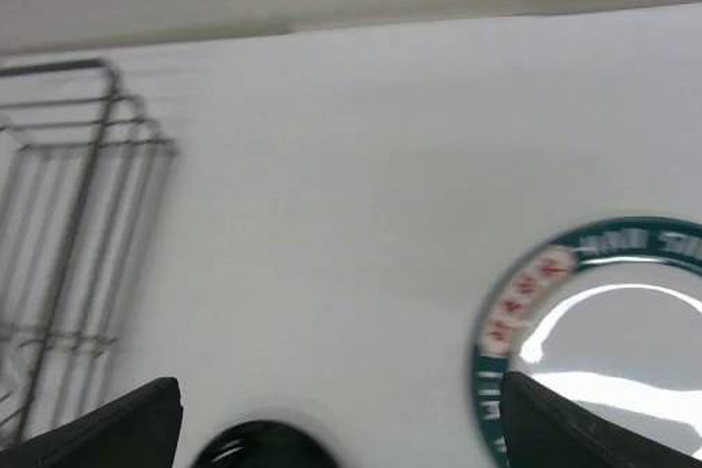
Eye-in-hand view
Along the approach direction, how far must the gripper still advance to reach the green-rimmed plate at 642,347? 12.5 cm
The green-rimmed plate at 642,347 sideways from the fingers: how far? Right 18.6 cm
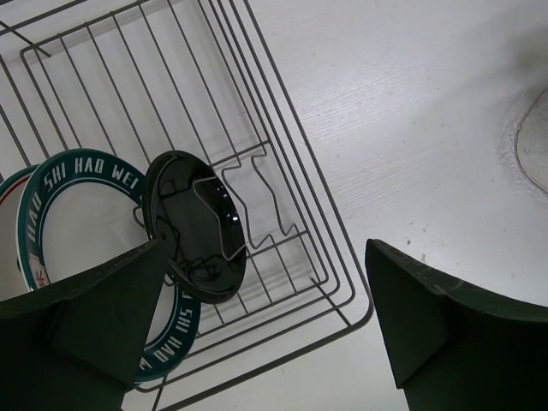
Along the approach direction, how far must the gripper still advance to reach the green-rimmed plate at 60,214? 7.2 cm
The black plate at 195,227 sideways from the fingers: how far? Left 6.9 cm
